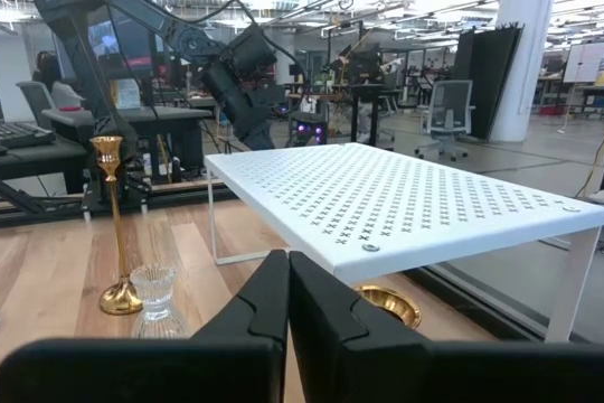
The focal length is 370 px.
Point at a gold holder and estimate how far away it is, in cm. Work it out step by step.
Location: (385, 298)
Edges: (366, 285), (420, 320)
Size in pixels = sqrt((420 - 366)^2 + (320 - 285)^2) = 64 px
Physical size ≈ 6.8 cm
Distance = focal length * physical size / size in pixels = 370 * 6.8 / 64 = 39.3 cm
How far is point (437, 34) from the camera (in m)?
4.796
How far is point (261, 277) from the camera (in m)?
0.082
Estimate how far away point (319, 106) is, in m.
4.177
